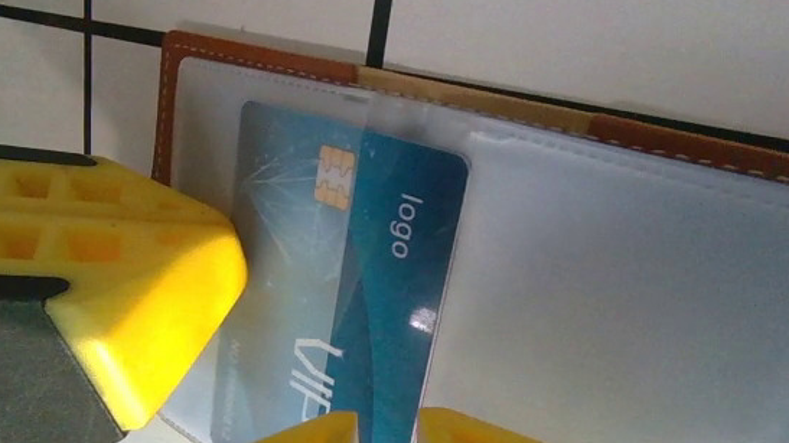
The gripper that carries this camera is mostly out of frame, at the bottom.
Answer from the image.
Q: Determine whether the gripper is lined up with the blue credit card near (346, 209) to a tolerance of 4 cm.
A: yes
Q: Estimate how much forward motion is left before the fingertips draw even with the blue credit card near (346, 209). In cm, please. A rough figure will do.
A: Looks like 3 cm.
